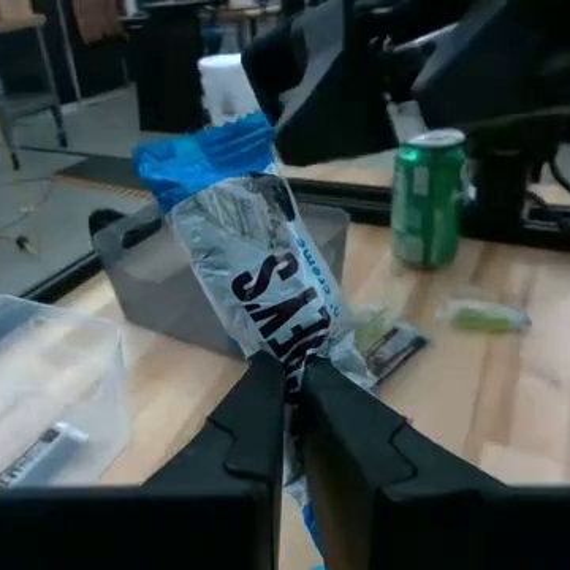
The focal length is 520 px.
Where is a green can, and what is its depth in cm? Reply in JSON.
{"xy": [428, 197], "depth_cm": 45.8}
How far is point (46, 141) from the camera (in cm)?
431.1
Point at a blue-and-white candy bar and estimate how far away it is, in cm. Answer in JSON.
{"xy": [249, 252], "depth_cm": 10.2}
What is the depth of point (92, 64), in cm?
479.9
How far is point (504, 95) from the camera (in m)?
0.129
